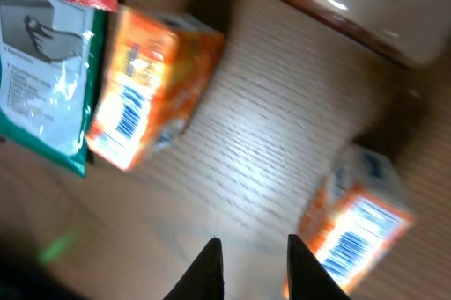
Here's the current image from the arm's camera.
[INFO] Wrist-cam up/down from the gripper's centerline toward the green packet located at (x=37, y=36): Up.
[INFO] remaining stroke from the fingertips to the green packet located at (x=37, y=36): 11.1 cm.
[INFO] the green packet located at (x=37, y=36) offset from gripper (L/R): 12.7 cm to the left.
